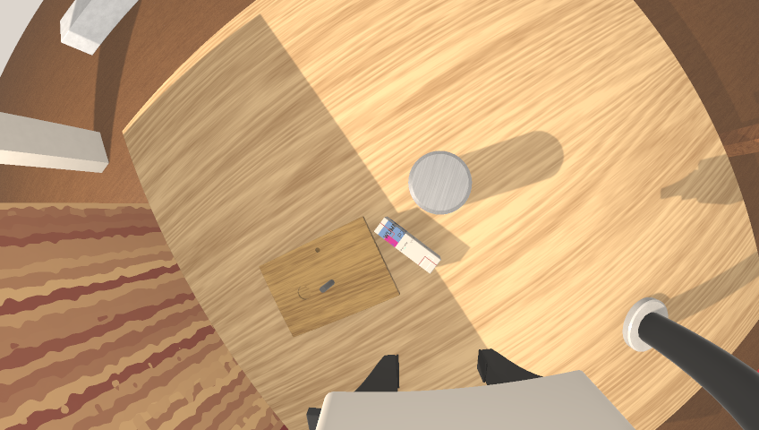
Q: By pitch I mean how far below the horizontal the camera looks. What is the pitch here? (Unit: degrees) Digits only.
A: 82
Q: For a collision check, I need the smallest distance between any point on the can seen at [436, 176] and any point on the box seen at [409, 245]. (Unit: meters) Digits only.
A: 0.038
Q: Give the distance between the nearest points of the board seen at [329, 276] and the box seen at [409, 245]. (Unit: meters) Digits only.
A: 0.010
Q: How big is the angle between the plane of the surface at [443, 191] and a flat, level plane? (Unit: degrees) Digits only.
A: 0
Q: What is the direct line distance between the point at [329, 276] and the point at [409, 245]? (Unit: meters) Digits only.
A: 0.127
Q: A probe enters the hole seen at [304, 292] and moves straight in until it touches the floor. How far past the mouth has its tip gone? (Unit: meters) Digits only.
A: 0.004
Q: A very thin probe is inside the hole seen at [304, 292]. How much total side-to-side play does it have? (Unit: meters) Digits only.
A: 0.021
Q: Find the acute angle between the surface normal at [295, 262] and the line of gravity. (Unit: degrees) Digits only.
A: 0
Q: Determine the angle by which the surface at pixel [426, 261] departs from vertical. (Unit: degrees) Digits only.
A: 90
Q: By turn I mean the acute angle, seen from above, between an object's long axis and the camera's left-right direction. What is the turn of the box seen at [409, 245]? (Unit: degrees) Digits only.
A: 37
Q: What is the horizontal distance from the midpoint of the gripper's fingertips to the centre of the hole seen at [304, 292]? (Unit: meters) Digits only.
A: 0.187
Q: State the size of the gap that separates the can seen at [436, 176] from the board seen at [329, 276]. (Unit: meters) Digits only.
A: 0.075
